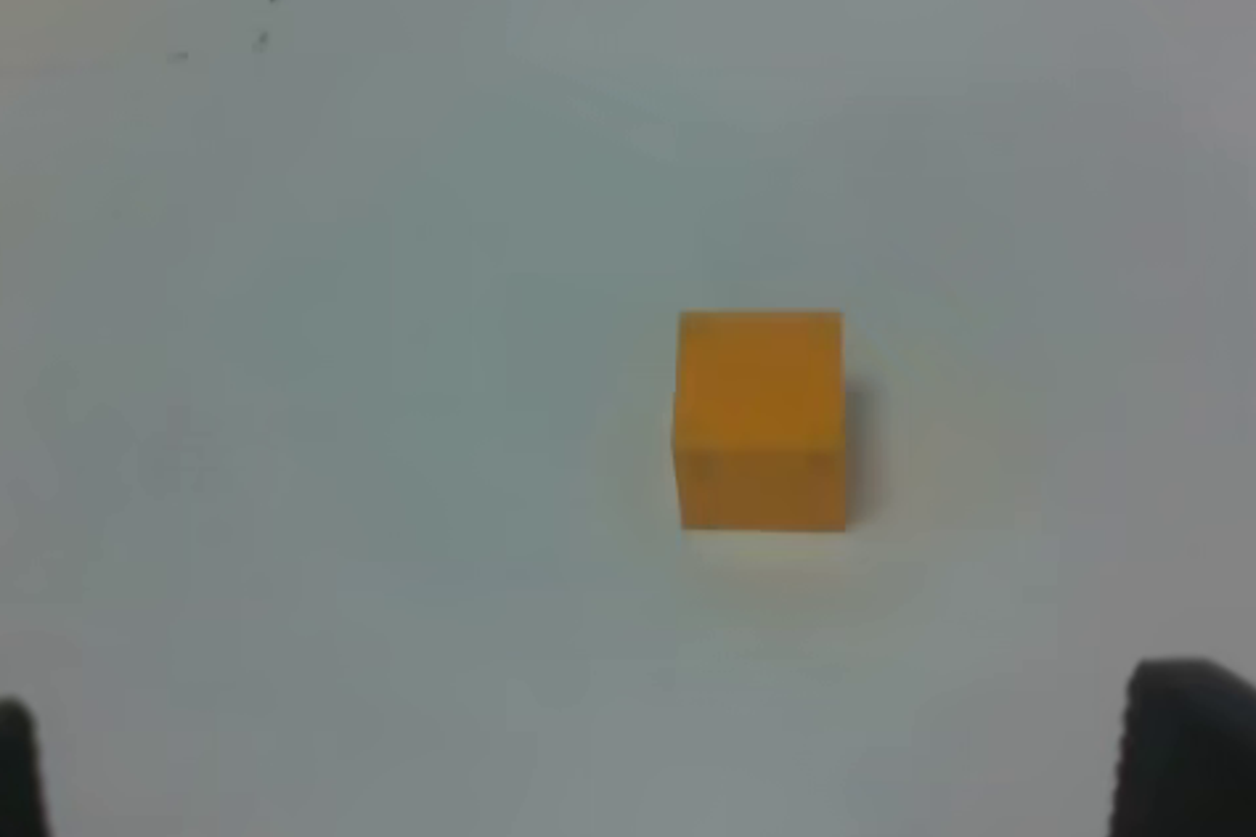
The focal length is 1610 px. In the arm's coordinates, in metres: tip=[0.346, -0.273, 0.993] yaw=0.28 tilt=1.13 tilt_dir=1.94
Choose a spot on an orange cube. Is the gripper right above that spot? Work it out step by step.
Orange cube: at (764, 414)
Where the gripper would land: below the picture
Error right in the picture ≈ 0.031 m
Error up in the picture ≈ 0.180 m
Picture right, in the arm's axes = (cos(yaw), sin(yaw)) = (cos(0.28), sin(0.28)) = (0.961, 0.276)
Picture up, in the arm's axes = (-sin(yaw), cos(yaw)) = (-0.276, 0.961)
Move = error right × picture right + error up × picture up = 0.031 × (0.961, 0.276) + 0.180 × (-0.276, 0.961) = (-0.020, 0.182) m
Target = tip + move = (0.346, -0.273) + (-0.020, 0.182) = (0.326, -0.091) m
Distance to move = √((-0.020)² + 0.182²) = 0.183 m
Lined up (within 0.02 m)? 0.183 ≥ 0.02, so no
